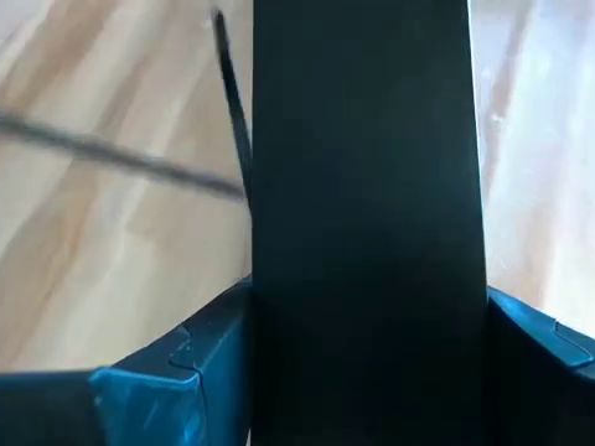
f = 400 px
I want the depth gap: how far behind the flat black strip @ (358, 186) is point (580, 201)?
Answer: Roughly 14.2 centimetres.
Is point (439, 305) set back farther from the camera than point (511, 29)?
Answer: No.
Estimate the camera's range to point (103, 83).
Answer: Roughly 22.0 centimetres.
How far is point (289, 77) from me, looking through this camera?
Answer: Roughly 9.0 centimetres.
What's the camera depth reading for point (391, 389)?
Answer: Roughly 8.1 centimetres.
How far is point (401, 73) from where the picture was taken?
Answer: Roughly 8.5 centimetres.
